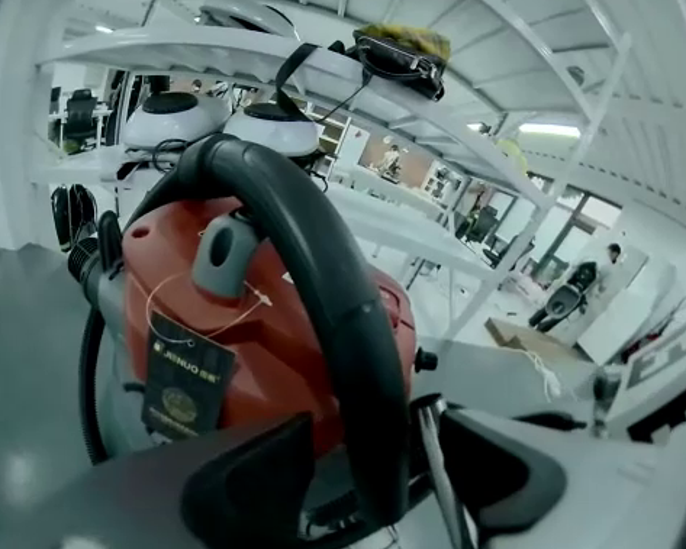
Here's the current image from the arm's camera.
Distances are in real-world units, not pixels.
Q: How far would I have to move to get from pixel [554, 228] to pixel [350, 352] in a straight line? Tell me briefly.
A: It comes to 5.053 m.
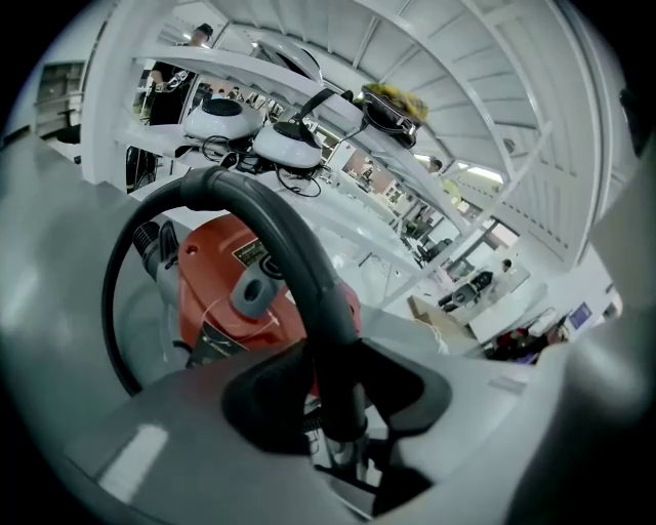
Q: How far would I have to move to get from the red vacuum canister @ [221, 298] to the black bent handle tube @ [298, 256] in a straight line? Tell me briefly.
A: It comes to 0.089 m.
